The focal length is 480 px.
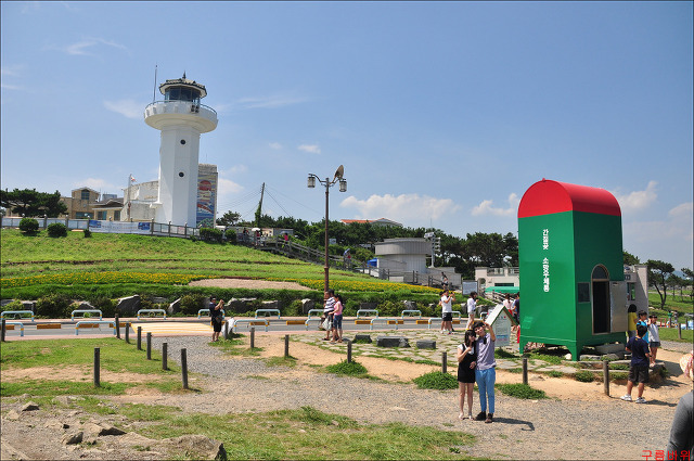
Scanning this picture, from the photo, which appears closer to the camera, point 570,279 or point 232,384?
point 232,384

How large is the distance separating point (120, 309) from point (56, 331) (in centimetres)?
553

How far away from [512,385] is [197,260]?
3207 cm

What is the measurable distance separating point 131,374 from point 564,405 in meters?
9.82

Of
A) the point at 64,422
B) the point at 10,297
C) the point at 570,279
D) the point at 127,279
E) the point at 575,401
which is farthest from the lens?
the point at 127,279

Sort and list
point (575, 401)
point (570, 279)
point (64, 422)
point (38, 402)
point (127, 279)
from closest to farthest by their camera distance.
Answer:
point (64, 422) < point (38, 402) < point (575, 401) < point (570, 279) < point (127, 279)

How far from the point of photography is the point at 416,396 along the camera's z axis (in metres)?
10.6

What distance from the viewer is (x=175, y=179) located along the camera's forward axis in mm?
51062

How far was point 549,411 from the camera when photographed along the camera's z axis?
31.0 feet

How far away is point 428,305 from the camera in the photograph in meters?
30.5

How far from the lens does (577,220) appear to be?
1392 centimetres

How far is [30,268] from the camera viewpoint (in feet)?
98.4

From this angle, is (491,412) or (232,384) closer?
(491,412)

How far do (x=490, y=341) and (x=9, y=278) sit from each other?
27637mm

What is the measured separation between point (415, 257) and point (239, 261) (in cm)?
1661

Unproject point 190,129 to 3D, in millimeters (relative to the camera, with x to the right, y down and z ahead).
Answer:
(-16919, -10889, 51750)

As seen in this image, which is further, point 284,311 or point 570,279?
point 284,311

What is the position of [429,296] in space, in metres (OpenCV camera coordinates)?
(5.46, 4.36, 31.56)

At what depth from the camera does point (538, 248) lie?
14.9 metres

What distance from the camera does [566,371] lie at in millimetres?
12469

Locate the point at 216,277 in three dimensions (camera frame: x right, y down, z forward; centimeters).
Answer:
(-854, 305, 3133)

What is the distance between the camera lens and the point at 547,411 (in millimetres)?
9453

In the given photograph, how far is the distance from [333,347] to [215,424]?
8918 millimetres
